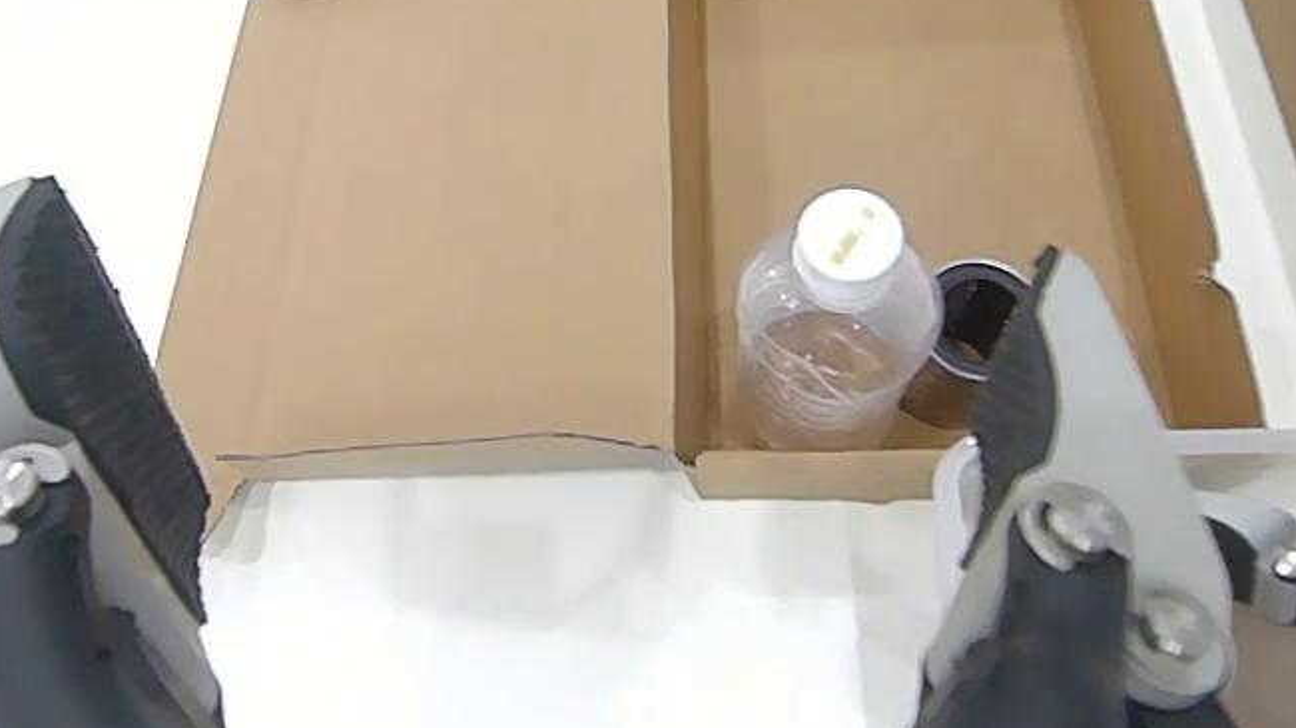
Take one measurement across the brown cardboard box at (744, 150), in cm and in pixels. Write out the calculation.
Real size ≈ 49.1 cm
Endpoints: (212, 148), (1191, 152)
Apparent size = √((1191 − 212)² + (152 − 148)²) = 979 px
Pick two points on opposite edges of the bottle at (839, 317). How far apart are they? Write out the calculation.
Real size ≈ 6.6 cm
Endpoints: (739, 322), (940, 313)
Apparent size = √((940 − 739)² + (322 − 313)²) = 201 px
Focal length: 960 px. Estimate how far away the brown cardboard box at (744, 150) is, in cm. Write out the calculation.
Depth = focal length × real size / apparent size = 960 × 49.1 / 979 = 48.1 cm
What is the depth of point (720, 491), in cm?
40.6
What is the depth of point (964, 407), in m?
0.388
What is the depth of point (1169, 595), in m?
0.084
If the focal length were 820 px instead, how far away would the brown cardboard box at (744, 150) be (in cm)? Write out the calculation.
Depth = focal length × real size / apparent size = 820 × 49.1 / 979 = 41.1 cm
